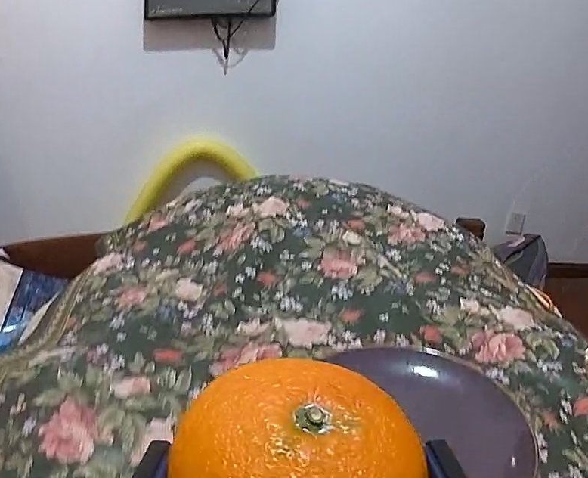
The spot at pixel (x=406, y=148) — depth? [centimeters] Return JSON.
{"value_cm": 162.5}

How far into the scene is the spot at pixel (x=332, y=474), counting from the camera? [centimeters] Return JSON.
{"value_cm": 8.1}

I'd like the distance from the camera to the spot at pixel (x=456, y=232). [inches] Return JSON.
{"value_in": 28.8}

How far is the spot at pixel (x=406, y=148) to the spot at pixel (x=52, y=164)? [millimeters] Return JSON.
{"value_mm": 1232}

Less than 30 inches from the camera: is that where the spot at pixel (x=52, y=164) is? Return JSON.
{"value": false}

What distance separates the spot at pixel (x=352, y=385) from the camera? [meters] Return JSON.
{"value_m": 0.103}

